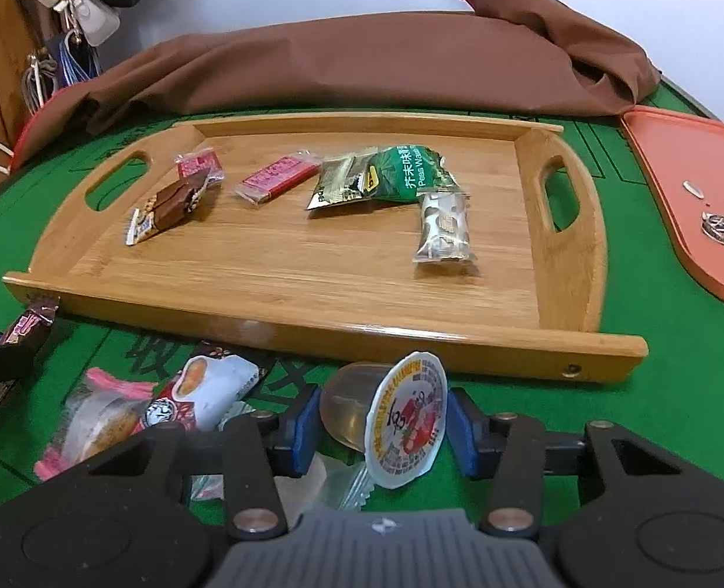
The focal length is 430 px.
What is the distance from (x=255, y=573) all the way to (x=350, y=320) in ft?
0.44

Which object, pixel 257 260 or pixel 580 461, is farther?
pixel 257 260

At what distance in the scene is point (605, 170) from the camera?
1.068 ft

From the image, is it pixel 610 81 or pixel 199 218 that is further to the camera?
pixel 610 81

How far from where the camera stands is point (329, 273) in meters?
0.23

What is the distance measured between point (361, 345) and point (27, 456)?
7.22 inches

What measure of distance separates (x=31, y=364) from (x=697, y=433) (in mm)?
349

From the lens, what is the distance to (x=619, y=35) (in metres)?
0.43

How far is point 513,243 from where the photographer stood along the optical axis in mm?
240

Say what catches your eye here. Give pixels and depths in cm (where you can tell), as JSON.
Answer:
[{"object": "clear jelly cup", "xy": [390, 415]}, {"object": "brown cloth", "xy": [333, 57], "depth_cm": 45.8}, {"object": "brown chocolate bar", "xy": [177, 203], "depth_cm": 27.5}]

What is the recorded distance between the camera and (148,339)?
22.0 centimetres

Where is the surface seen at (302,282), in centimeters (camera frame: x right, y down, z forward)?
(-3.1, -0.6, 22.9)

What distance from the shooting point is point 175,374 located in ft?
0.61

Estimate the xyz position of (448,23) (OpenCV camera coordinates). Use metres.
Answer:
(0.110, -0.359, 0.490)

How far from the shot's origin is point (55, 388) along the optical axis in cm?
19.7

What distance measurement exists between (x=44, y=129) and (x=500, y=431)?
0.65m

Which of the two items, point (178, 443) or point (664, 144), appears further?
point (664, 144)

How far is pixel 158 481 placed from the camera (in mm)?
66
